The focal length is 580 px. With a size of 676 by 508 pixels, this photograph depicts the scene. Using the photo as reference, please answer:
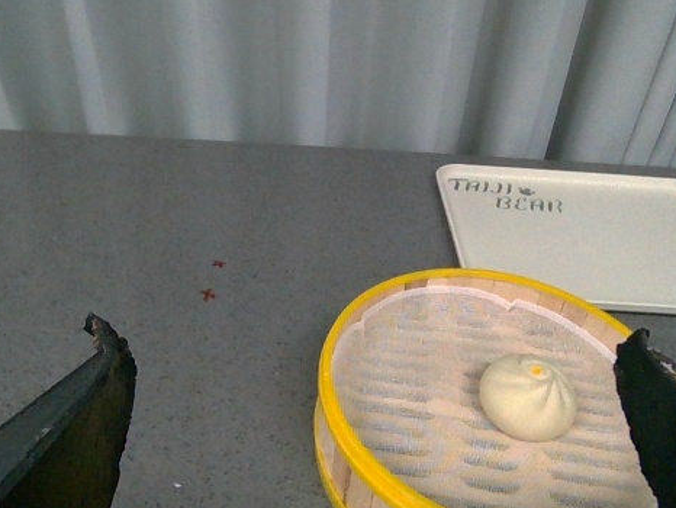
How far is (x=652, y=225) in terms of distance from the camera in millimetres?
664

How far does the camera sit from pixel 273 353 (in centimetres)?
44.6

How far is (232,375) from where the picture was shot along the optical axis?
16.69 inches

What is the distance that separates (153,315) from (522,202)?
448 mm

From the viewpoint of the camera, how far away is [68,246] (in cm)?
55.6

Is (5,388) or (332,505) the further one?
(5,388)

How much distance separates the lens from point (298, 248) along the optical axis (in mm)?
575

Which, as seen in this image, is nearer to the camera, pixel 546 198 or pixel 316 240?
pixel 316 240

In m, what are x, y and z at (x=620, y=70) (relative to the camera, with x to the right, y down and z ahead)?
(0.347, -0.226, 0.714)

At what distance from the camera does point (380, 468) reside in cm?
29.3

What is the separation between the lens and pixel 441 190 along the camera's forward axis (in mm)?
691

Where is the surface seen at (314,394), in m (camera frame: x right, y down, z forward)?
(-0.017, 0.099, 0.413)

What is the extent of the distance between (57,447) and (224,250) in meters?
0.499

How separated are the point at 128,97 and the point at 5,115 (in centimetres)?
17.3

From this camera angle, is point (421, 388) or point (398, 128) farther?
point (398, 128)

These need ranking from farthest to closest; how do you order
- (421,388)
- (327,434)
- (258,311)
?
(258,311), (421,388), (327,434)

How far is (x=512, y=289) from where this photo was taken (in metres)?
0.446

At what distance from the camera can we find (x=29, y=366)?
1.370 feet

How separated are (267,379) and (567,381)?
0.203 m

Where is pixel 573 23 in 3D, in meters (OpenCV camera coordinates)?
(0.284, -0.277, 0.696)

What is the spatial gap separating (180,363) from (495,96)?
1.808 ft

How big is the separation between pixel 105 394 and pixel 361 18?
70.4 cm

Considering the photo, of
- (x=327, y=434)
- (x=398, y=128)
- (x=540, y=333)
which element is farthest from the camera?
(x=398, y=128)
